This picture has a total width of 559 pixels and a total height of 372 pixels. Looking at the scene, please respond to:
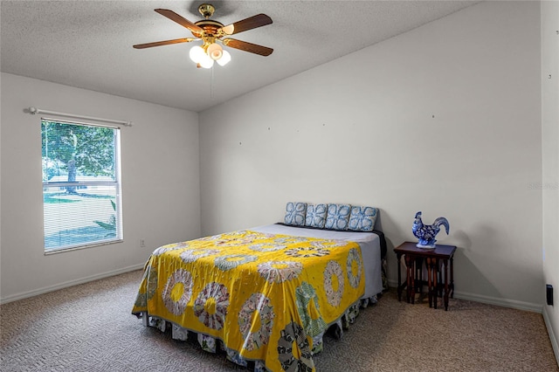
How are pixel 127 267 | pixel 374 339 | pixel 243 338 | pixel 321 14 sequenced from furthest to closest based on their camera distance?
pixel 127 267
pixel 321 14
pixel 374 339
pixel 243 338

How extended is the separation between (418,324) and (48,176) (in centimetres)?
416

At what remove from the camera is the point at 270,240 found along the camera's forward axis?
3025 millimetres

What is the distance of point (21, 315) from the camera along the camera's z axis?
292 centimetres

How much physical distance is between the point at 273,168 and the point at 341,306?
8.17 feet

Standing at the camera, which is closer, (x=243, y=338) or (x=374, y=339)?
(x=243, y=338)

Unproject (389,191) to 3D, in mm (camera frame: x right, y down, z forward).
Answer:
(1236, 64, 3521)

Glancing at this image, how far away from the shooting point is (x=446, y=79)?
3.14 meters

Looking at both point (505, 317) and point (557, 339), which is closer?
point (557, 339)

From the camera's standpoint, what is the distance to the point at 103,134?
13.6 feet

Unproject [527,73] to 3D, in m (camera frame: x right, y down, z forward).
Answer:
(2.19, -0.99, 2.76)

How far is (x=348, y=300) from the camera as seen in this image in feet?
8.24

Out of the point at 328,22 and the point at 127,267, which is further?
the point at 127,267

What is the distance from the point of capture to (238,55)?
11.6 ft

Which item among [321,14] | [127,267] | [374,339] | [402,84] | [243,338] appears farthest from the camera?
[127,267]

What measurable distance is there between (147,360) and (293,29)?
3.08m

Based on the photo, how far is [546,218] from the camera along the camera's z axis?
258 cm

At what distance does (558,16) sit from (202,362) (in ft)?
10.6

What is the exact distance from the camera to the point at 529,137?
9.05 ft

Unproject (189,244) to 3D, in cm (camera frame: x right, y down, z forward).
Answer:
(-81, 52, 281)

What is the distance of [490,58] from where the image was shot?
291cm

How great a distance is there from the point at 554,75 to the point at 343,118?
199cm

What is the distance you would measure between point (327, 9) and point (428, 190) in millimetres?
2037
